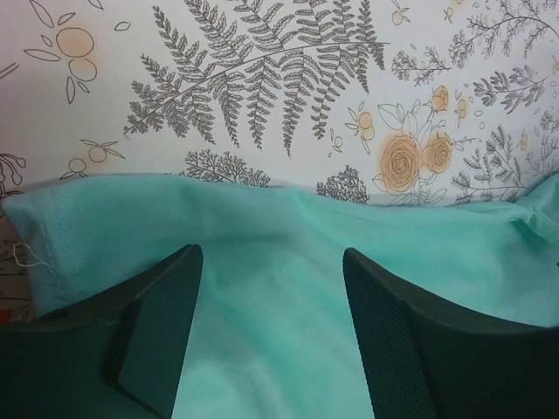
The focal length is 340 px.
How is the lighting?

Rather dim and soft

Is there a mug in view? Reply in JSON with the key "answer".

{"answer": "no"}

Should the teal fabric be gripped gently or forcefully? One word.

Gently

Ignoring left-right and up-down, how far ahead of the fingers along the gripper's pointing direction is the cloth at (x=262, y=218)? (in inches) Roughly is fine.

1 inch

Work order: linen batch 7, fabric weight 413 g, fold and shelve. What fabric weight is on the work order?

The work order gives a fabric weight of 413 g.

